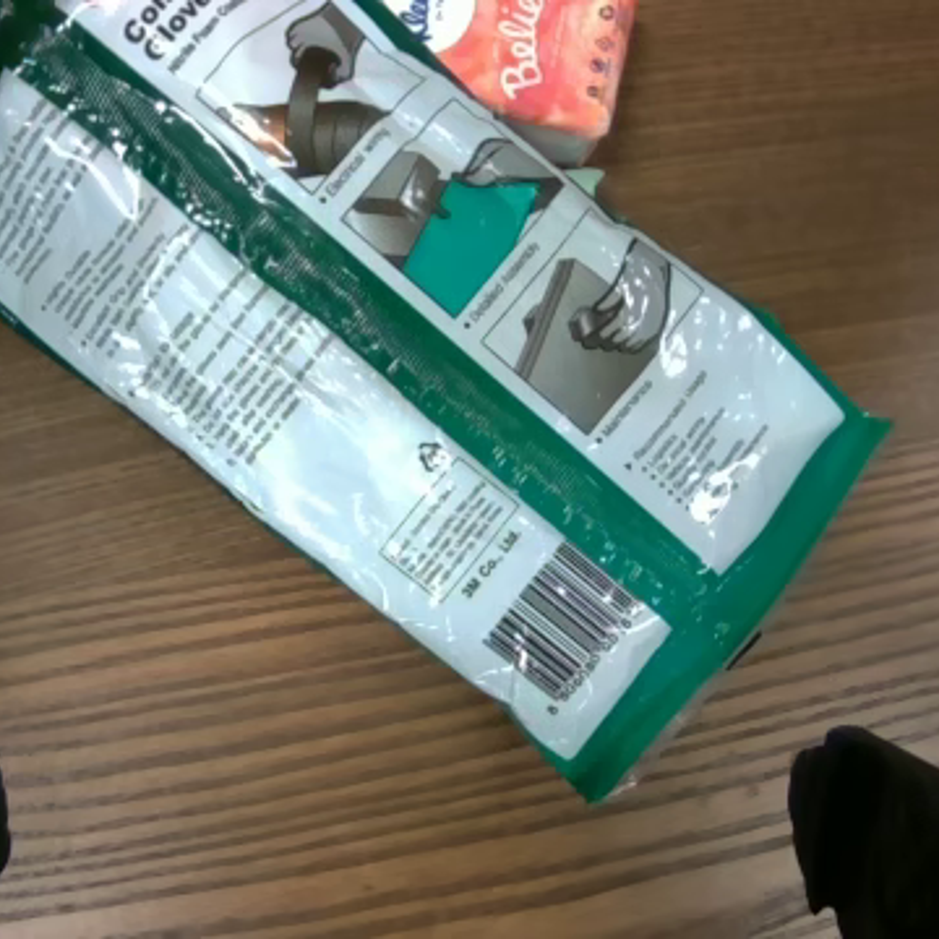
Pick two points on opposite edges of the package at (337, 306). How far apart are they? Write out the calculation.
Real size ≈ 11.9 cm
Opposite edges: (207, 465), (491, 118)
Apparent size = sqrt((491 - 207)^2 + (465 - 118)^2) = 448 px
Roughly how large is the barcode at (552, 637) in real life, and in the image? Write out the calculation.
Real size ≈ 3.6 cm
Opposite edges: (523, 675), (604, 573)
Apparent size = sqrt((604 - 523)^2 + (675 - 573)^2) = 130 px
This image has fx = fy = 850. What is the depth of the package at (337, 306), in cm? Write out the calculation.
Depth = focal length * real size / apparent size = 850 * 11.9 / 448 = 22.6 cm
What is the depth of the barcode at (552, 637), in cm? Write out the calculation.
Depth = focal length * real size / apparent size = 850 * 3.6 / 130 = 23.5 cm
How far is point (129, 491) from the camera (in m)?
0.250
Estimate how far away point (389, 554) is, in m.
0.227
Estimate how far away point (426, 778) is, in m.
0.257
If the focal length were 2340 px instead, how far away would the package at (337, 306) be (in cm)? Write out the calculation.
Depth = focal length * real size / apparent size = 2340 * 11.9 / 448 = 62.2 cm
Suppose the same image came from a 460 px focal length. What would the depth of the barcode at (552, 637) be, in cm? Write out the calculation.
Depth = focal length * real size / apparent size = 460 * 3.6 / 130 = 12.7 cm
